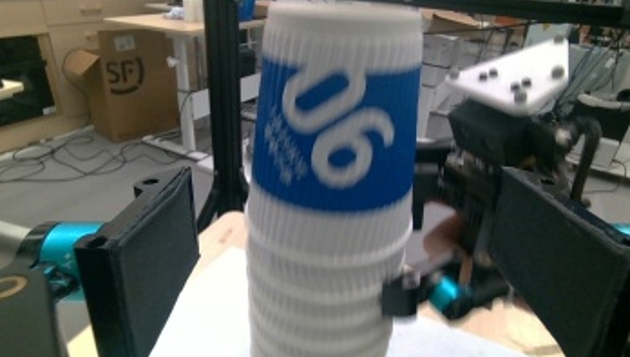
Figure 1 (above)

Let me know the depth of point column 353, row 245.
0.154 m
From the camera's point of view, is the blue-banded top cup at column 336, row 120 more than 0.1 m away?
yep
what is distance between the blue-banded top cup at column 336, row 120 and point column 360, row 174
0.022 m
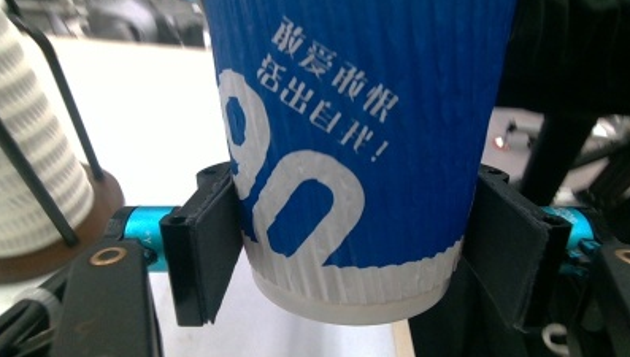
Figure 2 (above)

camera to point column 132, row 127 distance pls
0.347 m
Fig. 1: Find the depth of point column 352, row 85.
0.131 m
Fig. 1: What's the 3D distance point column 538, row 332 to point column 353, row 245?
0.494 m
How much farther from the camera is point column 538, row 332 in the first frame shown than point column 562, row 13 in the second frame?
0.244 m
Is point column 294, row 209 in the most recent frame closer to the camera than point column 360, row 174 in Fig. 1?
yep
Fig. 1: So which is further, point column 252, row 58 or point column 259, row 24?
point column 252, row 58
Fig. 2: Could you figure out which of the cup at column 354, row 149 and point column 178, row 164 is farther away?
point column 178, row 164
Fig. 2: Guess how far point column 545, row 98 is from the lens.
0.332 m
